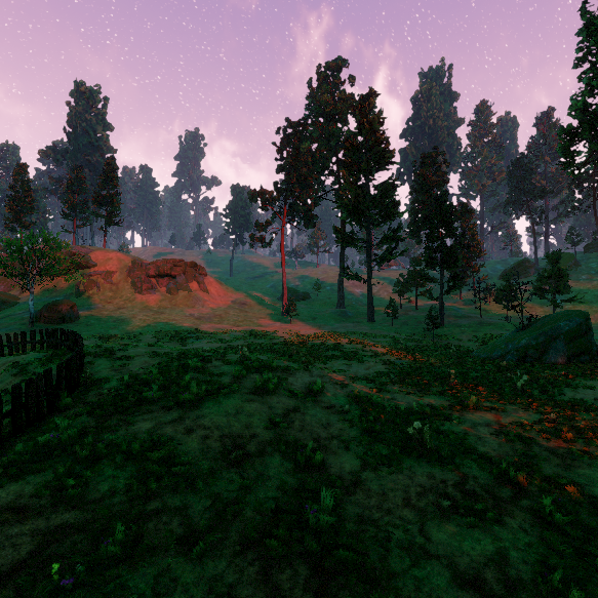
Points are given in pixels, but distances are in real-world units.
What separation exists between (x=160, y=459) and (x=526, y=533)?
652cm

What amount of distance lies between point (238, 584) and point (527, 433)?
890 centimetres

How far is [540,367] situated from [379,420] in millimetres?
13540

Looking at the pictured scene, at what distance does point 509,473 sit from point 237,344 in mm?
25025

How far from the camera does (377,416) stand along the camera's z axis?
34.0 feet

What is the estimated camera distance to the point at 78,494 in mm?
5448

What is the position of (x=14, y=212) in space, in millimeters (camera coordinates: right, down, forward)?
(-50329, -15374, 58614)

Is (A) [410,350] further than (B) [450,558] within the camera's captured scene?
Yes

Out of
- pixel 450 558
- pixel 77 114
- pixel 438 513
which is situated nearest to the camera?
pixel 450 558

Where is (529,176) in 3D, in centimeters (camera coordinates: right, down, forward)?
(4954, -2624, 6855)

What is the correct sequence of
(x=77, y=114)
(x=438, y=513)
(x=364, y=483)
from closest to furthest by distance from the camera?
(x=438, y=513) → (x=364, y=483) → (x=77, y=114)

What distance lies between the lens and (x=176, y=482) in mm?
6095

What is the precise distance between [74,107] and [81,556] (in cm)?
9806

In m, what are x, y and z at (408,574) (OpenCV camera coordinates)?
(1.54, 3.85, 4.71)

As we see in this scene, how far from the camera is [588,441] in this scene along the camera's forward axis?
8.66 m

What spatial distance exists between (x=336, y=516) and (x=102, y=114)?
317 ft

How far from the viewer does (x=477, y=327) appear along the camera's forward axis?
123 ft

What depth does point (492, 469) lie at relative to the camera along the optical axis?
7.25 metres

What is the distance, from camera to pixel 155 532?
5.08m

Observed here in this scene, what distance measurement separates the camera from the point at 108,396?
1059 centimetres

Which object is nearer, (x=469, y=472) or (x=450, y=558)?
(x=450, y=558)

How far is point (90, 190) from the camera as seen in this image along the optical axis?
249 ft

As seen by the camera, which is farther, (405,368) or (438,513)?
(405,368)
